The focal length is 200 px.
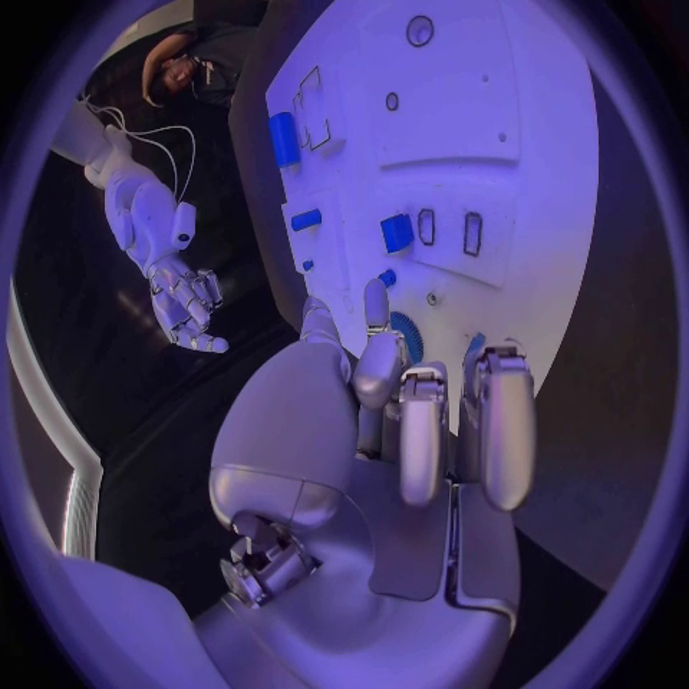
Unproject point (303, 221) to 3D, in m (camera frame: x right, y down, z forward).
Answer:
(-0.052, -0.118, 0.213)

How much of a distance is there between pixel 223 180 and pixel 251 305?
680 mm

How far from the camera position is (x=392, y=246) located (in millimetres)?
141

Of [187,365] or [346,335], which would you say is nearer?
[346,335]

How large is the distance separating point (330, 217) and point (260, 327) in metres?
1.298

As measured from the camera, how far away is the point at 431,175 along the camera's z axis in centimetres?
11.7

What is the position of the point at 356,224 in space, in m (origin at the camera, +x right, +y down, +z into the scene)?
(0.010, -0.106, 0.201)

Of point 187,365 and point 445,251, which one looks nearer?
point 445,251

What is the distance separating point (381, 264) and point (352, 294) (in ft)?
0.248

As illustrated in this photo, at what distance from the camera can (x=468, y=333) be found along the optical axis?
0.153 metres

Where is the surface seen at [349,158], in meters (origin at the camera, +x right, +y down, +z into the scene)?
(0.002, -0.151, 0.165)

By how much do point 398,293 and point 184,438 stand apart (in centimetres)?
114.9

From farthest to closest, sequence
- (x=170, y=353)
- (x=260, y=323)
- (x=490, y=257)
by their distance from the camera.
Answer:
(x=260, y=323) > (x=170, y=353) > (x=490, y=257)

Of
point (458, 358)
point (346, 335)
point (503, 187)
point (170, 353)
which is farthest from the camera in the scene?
point (170, 353)

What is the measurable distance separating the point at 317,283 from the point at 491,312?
0.828ft

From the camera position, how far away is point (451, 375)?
18.7 cm

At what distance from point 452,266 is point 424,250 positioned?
26 millimetres

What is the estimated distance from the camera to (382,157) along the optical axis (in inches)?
5.23

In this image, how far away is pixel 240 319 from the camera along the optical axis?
4.104ft

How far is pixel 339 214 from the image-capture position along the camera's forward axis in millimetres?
211

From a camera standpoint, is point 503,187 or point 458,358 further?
point 458,358

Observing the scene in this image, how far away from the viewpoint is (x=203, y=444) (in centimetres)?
80.1

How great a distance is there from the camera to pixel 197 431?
82.7 centimetres
